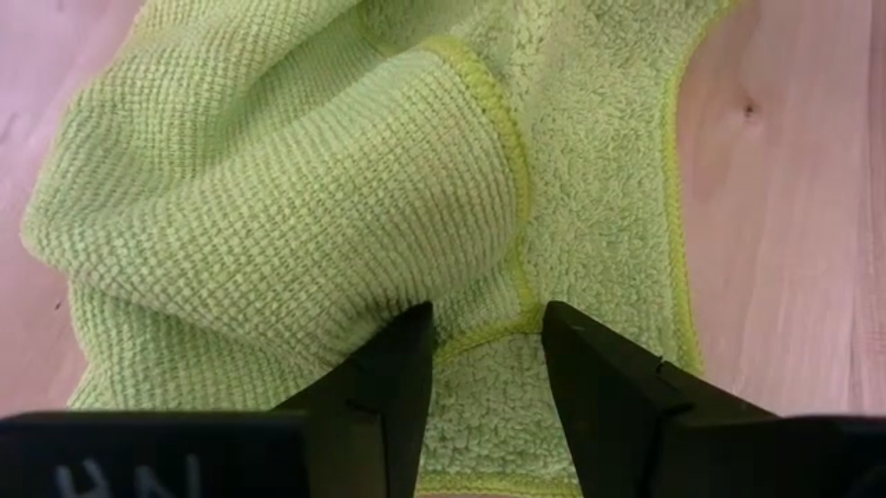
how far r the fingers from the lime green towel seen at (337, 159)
2.1 inches
